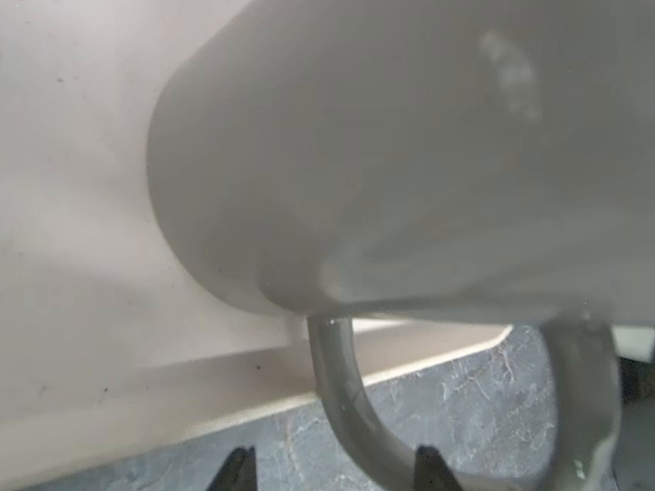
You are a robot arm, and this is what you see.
Along the viewing direction, how far away is the surface at (452, 476)? Tell me briefly.

Estimated at 8.5 cm.

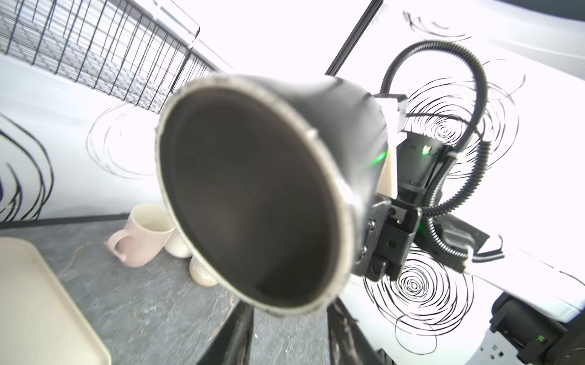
Along the viewing direction, how far away is the surface at (216, 322)? Tell me briefly.

Estimated at 42.4 cm.

